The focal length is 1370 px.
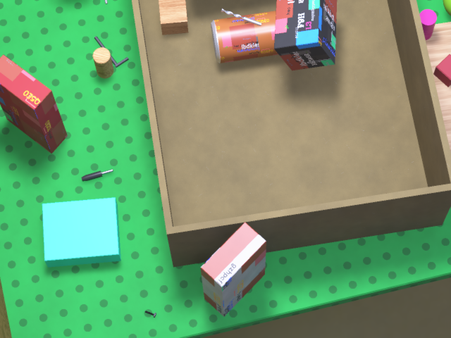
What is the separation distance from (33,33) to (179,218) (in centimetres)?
38.0

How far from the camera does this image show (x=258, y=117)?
6.798 feet

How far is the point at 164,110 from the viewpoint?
2078 mm

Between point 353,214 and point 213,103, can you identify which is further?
point 213,103

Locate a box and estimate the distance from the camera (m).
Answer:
[81,232], 1.981 m

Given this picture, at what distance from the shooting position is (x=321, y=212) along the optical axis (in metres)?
1.857

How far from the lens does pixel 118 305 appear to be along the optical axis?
1983mm

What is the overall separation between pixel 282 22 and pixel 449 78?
0.278 meters

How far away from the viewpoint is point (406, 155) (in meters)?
2.048

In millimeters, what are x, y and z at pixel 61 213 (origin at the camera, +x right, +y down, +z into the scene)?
(-238, 65, 1991)

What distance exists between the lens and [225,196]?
2.032m

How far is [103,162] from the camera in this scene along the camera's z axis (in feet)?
6.744

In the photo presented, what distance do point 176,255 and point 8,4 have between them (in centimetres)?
50.8

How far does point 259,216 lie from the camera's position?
1846 mm

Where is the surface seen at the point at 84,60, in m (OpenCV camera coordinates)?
(-0.218, -0.167, 2.111)

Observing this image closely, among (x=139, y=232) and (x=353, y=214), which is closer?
(x=353, y=214)

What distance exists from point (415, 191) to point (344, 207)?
0.099 m
